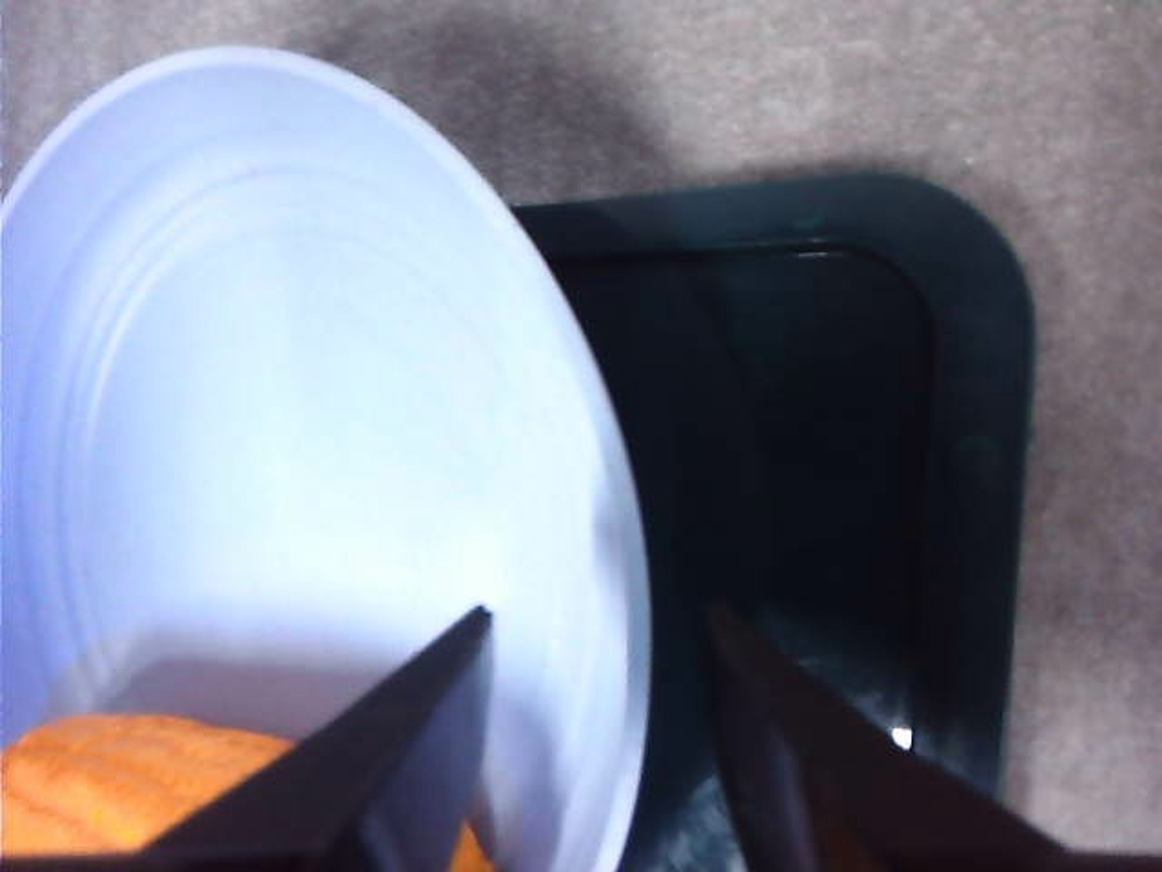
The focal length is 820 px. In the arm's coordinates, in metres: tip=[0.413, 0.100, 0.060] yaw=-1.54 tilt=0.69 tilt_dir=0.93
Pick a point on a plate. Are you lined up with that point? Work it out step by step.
Plate: pixel (309, 416)
Where the gripper would land if lowered straight down: (619, 624)
Gap right in the picture: about -0.086 m
Gap up in the picture: about 0.034 m
Picture right, in the arm's axes = (cos(yaw), sin(yaw)) = (cos(-1.54), sin(-1.54)) = (0.031, -1.000)
Picture up, in the arm's axes = (-sin(yaw), cos(yaw)) = (1.000, 0.031)
Move = gap right * picture right + gap up * picture up = -0.086 * (0.031, -1.000) + 0.034 * (1.000, 0.031) = (0.031, 0.087) m
New position = tip + move = (0.413, 0.100) + (0.031, 0.087) = (0.444, 0.187) m
Distance to move = sqrt(0.031^2 + 0.087^2) = 0.092 m
Lined up (within 0.02 m)? 0.092 >= 0.02, so no
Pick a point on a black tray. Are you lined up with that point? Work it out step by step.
Black tray: pixel (812, 344)
Where the gripper would land if lowered straight down: (619, 624)
Gap right in the picture: about 0.024 m
Gap up in the picture: about 0.044 m
Picture right, in the arm's axes = (cos(yaw), sin(yaw)) = (cos(-1.54), sin(-1.54)) = (0.031, -1.000)
Picture up, in the arm's axes = (-sin(yaw), cos(yaw)) = (1.000, 0.031)
Move = gap right * picture right + gap up * picture up = 0.024 * (0.031, -1.000) + 0.044 * (1.000, 0.031) = (0.045, -0.023) m
New position = tip + move = (0.413, 0.100) + (0.045, -0.023) = (0.458, 0.077) m
Distance to move = sqrt(0.045^2 + (-0.023)^2) = 0.051 m
Lined up (within 0.02 m)? 0.051 >= 0.02, so no
